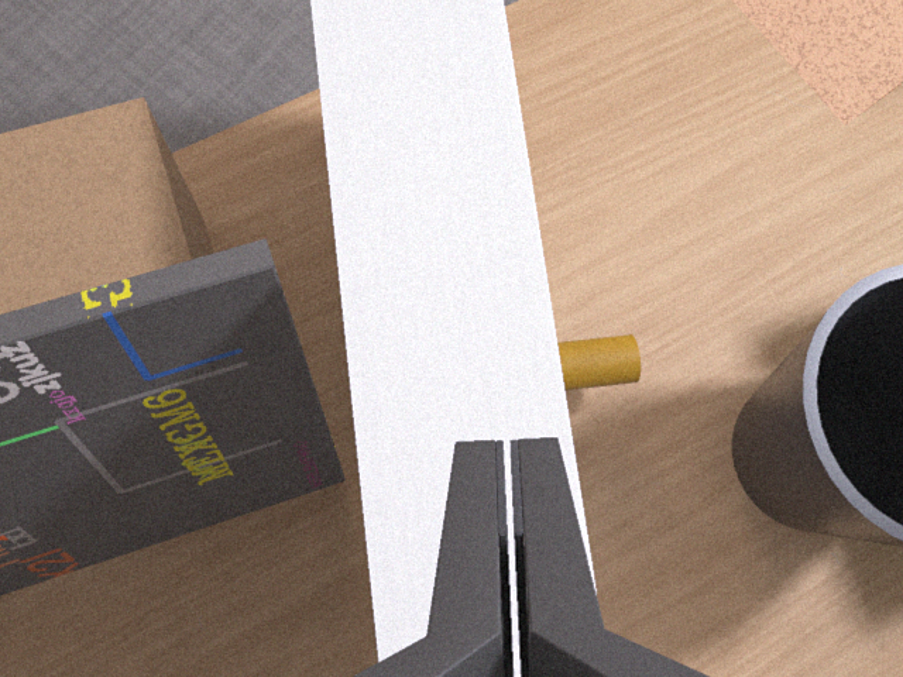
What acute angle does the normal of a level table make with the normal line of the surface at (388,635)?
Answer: approximately 0°
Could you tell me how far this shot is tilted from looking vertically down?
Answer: approximately 15°
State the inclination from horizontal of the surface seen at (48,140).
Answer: approximately 0°
